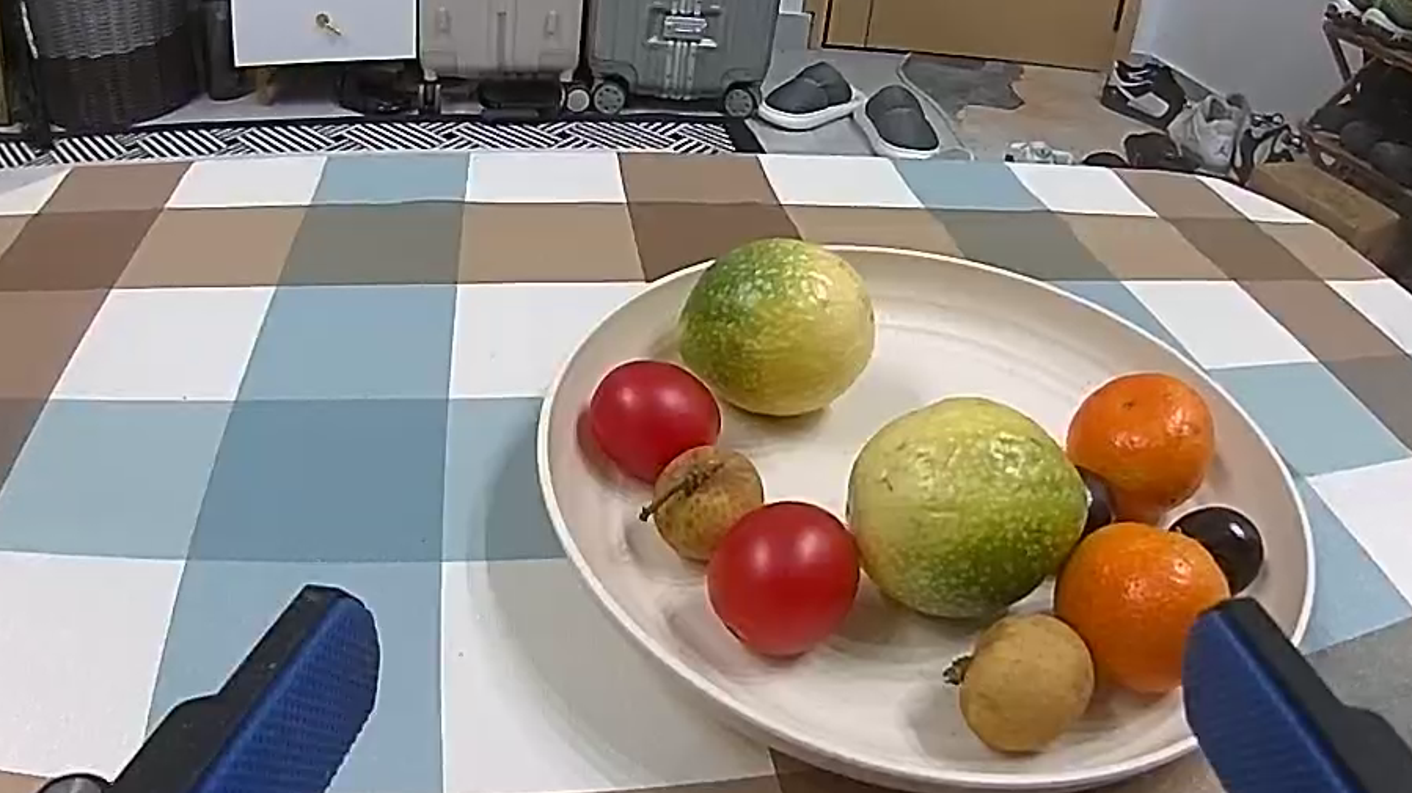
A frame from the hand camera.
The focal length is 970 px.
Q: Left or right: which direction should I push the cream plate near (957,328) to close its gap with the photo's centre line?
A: Left.
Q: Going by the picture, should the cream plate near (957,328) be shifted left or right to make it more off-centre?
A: Right.
